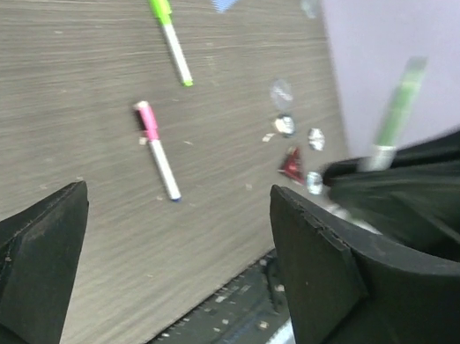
**Question:** If this image loads line by line from the bottom up, which of the green-capped pen at (159, 2) or the pink-capped pen at (144, 108) appears on screen first?
**Answer:** The pink-capped pen

**Question:** Should a centred tool travel away from or towards the left side of the frame to grab the pink-capped pen at (144, 108)?
**Answer:** Towards

